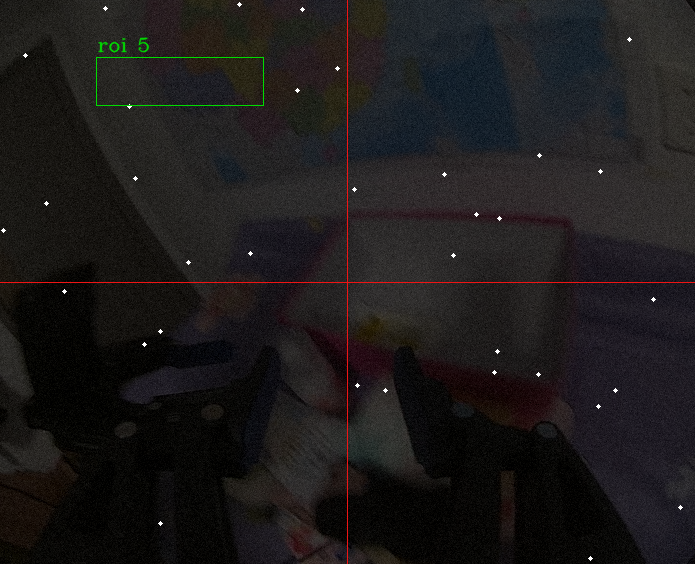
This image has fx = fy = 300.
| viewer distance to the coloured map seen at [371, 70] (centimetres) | 29.3 |
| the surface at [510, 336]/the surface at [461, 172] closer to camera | surface at [510, 336] |
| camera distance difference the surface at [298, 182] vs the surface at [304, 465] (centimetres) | 30.1 |
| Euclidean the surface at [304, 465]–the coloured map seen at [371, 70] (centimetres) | 42.0 |
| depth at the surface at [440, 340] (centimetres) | 31.4 |
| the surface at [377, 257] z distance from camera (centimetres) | 44.0 |
